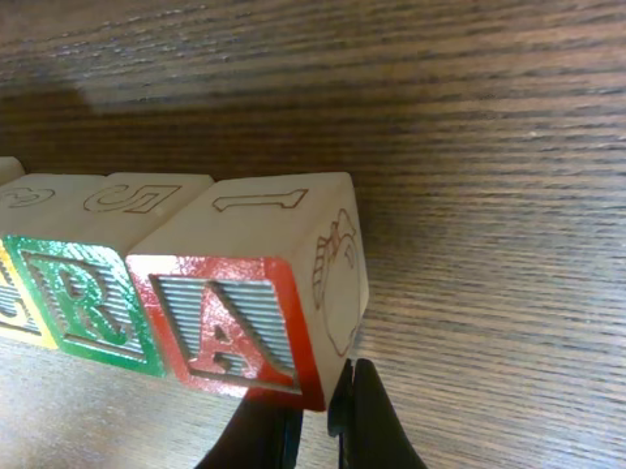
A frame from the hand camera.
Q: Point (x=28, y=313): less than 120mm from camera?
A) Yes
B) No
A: A) Yes
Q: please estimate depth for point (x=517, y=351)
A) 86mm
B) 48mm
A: A) 86mm
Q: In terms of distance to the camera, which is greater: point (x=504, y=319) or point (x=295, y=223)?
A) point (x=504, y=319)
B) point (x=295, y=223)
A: A) point (x=504, y=319)
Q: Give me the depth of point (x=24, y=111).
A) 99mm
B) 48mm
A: A) 99mm
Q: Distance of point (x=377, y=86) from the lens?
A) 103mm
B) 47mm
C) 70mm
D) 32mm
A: C) 70mm
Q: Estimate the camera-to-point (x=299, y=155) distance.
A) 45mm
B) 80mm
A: B) 80mm
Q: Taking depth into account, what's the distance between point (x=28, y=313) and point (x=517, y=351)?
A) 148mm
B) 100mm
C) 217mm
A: B) 100mm
